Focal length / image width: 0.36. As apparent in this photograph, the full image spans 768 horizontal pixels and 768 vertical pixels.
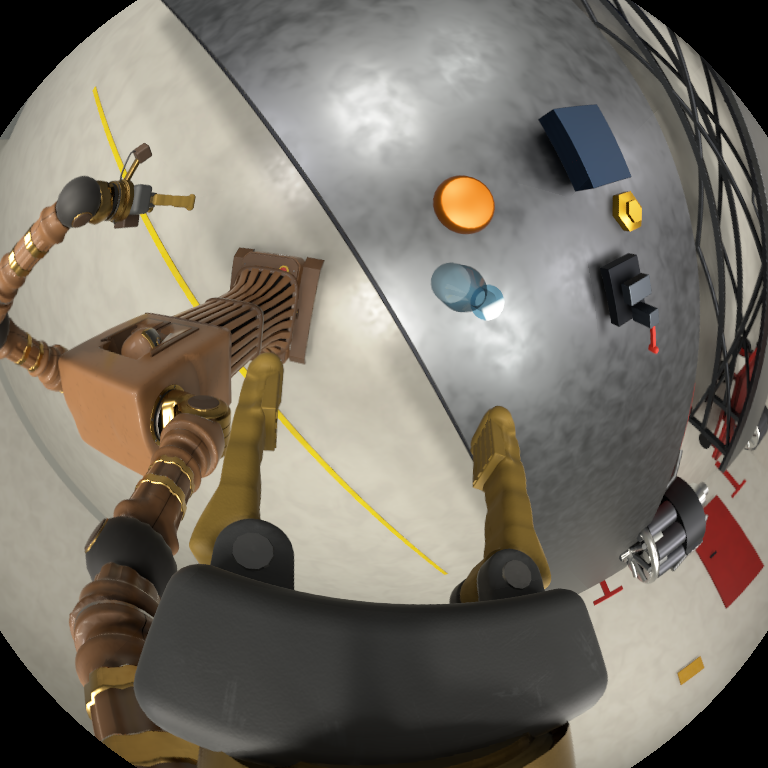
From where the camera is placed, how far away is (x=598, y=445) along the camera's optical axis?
26.43 inches

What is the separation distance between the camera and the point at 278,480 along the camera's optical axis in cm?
198.5

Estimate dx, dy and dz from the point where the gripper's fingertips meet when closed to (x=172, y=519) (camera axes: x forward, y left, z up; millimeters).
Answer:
(69, 223, -133)

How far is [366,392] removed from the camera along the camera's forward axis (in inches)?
63.41

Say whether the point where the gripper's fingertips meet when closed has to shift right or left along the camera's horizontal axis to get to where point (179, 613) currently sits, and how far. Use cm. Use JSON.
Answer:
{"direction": "left", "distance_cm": 3.0}

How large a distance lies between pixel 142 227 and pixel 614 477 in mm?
2803

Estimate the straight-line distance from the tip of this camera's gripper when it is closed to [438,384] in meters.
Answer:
0.449

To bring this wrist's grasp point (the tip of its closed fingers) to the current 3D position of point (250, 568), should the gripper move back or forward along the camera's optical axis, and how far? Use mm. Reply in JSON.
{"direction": "back", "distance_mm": 94}

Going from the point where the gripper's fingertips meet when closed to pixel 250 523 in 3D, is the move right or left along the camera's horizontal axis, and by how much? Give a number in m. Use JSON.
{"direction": "left", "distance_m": 0.030}

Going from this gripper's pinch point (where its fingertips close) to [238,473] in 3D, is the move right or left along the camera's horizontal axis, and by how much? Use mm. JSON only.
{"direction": "left", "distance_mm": 40}

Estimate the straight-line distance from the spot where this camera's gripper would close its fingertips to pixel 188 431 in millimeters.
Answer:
354

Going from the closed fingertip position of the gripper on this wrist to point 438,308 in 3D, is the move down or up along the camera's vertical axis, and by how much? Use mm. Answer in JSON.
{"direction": "up", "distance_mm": 151}

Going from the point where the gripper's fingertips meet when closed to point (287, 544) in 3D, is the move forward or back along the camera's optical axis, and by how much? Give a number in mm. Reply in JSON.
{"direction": "back", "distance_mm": 85}

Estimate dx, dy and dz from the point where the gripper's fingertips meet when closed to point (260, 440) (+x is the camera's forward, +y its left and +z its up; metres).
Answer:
(-0.051, 0.042, -0.009)

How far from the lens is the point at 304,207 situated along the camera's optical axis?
1127 mm

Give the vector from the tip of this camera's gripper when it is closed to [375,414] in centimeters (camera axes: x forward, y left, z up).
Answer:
(154.7, 5.3, -17.7)

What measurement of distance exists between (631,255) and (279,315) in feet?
3.902

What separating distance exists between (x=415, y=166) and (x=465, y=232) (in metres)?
0.150

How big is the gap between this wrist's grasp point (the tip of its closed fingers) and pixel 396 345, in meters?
1.359

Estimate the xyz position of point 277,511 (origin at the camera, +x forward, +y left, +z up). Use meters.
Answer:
(2.191, 0.969, -1.160)
